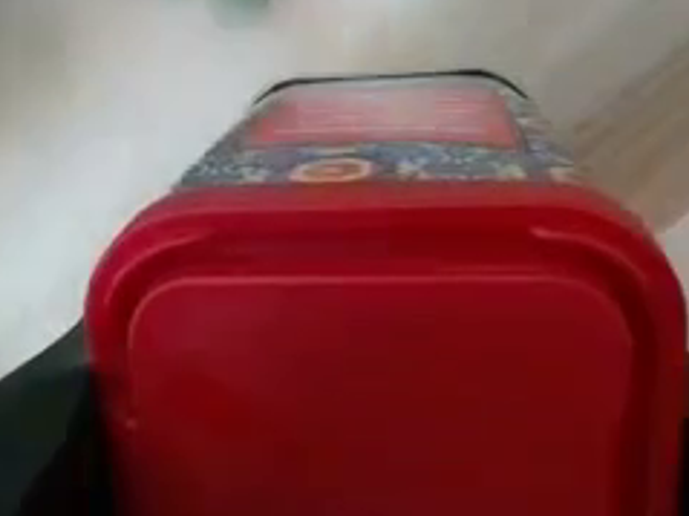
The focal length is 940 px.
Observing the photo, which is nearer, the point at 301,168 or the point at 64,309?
the point at 301,168

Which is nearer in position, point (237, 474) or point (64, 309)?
point (237, 474)

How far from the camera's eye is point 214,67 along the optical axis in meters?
0.231

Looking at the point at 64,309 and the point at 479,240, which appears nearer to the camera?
the point at 479,240

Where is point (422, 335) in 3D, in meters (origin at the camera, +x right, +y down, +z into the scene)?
(0.006, 0.006, 0.073)

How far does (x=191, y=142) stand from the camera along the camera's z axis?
237 mm

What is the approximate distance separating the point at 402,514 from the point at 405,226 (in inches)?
0.95

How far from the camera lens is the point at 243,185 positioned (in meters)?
0.079

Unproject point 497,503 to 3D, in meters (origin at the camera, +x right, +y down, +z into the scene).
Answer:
(0.012, 0.019, 0.077)

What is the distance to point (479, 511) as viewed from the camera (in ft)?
0.254

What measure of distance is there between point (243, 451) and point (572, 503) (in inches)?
1.03

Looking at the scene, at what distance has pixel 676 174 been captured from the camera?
0.747 feet

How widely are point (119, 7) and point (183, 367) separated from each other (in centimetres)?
17.6

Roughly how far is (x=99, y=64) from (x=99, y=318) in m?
0.174

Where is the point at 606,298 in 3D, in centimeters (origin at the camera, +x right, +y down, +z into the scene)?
(1.9, 0.3, 7.1)

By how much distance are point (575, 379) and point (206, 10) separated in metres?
0.177

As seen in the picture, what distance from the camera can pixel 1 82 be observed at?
238mm

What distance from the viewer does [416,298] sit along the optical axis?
7.2cm

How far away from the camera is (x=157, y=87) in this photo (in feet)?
0.769

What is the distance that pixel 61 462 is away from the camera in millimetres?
70

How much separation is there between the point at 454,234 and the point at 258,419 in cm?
2.2
